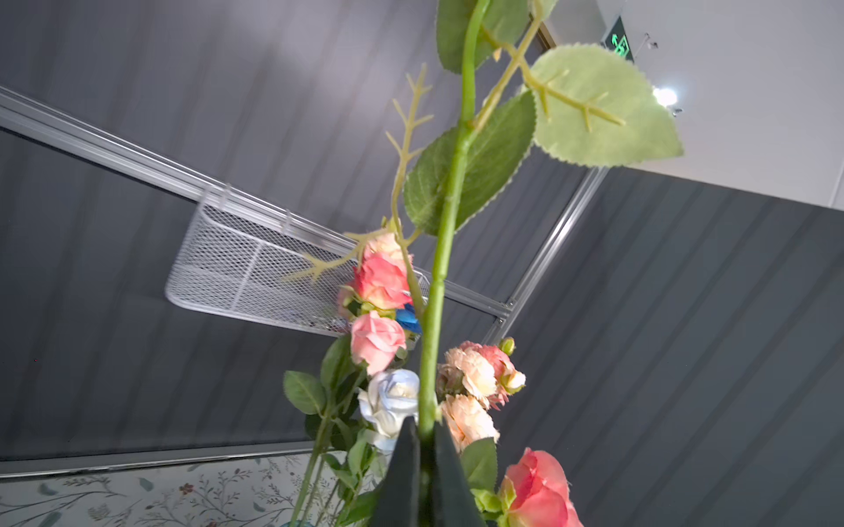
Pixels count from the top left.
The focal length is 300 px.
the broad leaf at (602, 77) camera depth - 101 mm
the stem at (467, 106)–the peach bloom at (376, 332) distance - 224 mm
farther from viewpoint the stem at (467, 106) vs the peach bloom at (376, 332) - the peach bloom
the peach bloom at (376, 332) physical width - 50 mm
